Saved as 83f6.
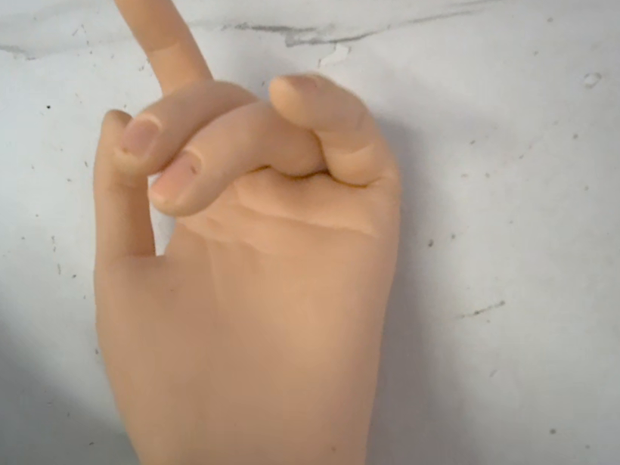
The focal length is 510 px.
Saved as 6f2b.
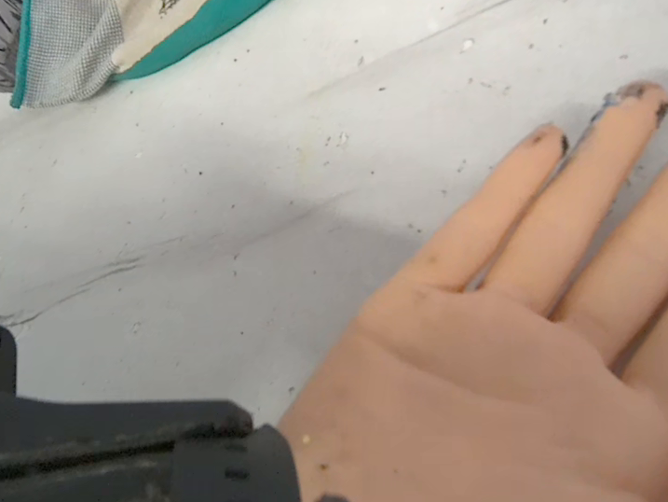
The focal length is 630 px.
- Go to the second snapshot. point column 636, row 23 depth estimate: 20.4 centimeters.
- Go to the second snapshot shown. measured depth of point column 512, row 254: 18.6 centimeters.
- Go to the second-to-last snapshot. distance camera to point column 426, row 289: 15.1 centimeters.
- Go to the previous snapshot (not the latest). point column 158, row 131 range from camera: 11.0 centimeters.
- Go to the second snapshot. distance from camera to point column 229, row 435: 11.9 centimeters.
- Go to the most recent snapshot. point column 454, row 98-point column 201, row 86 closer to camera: Point column 454, row 98.
